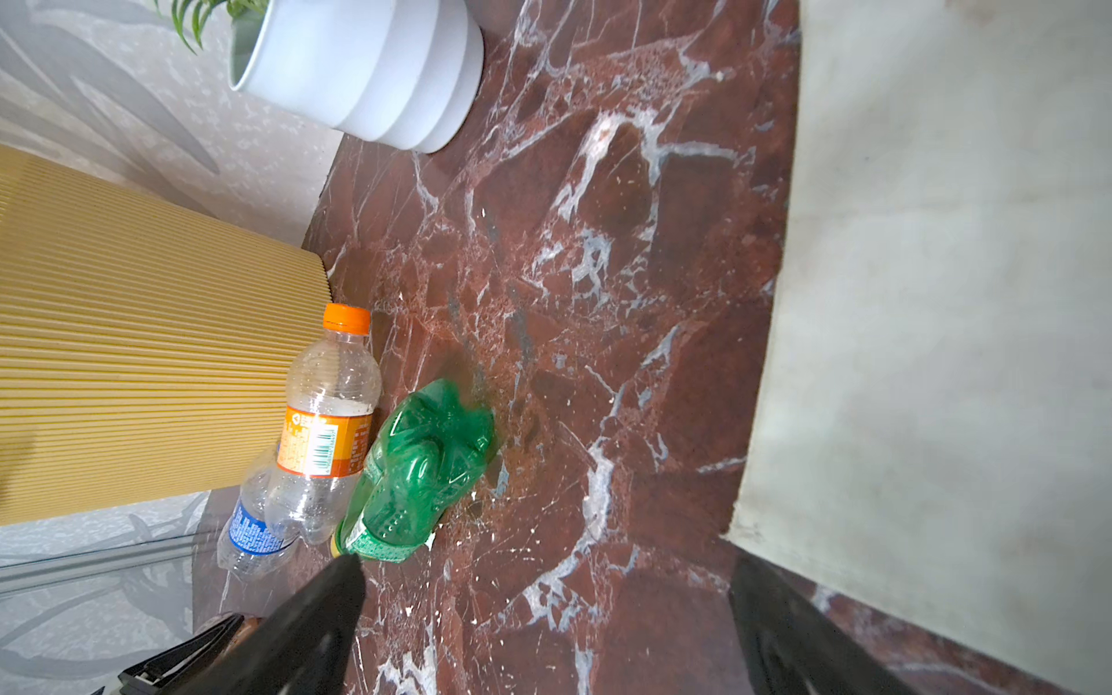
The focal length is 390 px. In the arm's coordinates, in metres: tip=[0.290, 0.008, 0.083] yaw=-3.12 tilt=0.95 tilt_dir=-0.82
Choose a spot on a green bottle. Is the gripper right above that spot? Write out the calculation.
Green bottle: at (415, 476)
Going straight down, the gripper lands at: (670, 520)
Offset right in the picture ≈ -0.099 m
Offset up in the picture ≈ 0.012 m
Picture right, in the arm's axes = (cos(yaw), sin(yaw)) = (cos(-3.12), sin(-3.12)) = (-1.000, -0.022)
Picture up, in the arm's axes = (-sin(yaw), cos(yaw)) = (0.022, -1.000)
Move = offset right × picture right + offset up × picture up = -0.099 × (-1.000, -0.022) + 0.012 × (0.022, -1.000) = (0.099, -0.010) m
Target = tip + move = (0.290, 0.008) + (0.099, -0.010) = (0.389, -0.002) m
Length of the move = √(0.099² + (-0.010)²) = 0.100 m
Lined up (within 0.02 m)? 0.100 ≥ 0.02, so no
